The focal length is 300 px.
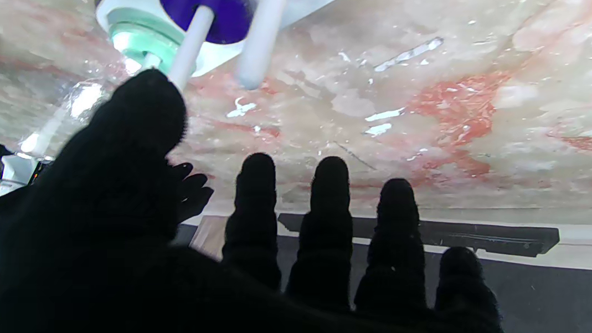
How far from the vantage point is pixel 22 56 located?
296mm

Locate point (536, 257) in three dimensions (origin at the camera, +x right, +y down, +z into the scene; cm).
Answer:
(37.1, 14.1, 45.4)

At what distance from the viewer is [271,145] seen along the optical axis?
1.312 ft

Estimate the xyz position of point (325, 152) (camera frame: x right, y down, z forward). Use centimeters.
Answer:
(3.8, -1.8, 39.0)

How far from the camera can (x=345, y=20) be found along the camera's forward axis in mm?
192

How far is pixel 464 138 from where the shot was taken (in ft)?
0.989

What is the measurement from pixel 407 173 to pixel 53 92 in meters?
0.456

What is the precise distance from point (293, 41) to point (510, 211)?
0.459 m

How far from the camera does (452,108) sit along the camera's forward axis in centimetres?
26.0

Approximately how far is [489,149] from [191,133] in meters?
0.355

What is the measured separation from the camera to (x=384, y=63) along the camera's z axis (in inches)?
8.74

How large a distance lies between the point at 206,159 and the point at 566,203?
0.540 m

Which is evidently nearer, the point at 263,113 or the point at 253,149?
the point at 263,113

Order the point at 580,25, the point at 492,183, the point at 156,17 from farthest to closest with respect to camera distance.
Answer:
the point at 492,183 > the point at 156,17 > the point at 580,25

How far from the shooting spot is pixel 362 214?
0.648 m

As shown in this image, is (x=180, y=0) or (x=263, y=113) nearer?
(x=180, y=0)

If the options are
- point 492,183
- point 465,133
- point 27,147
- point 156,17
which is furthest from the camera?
point 27,147

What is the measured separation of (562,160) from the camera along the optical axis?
0.310 m

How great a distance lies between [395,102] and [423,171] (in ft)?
0.544

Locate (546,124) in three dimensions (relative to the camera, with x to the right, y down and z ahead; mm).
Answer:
(221, -37, 257)

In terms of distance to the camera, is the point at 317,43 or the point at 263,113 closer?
the point at 317,43

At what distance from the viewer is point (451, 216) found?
526 mm

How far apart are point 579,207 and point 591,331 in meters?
0.162
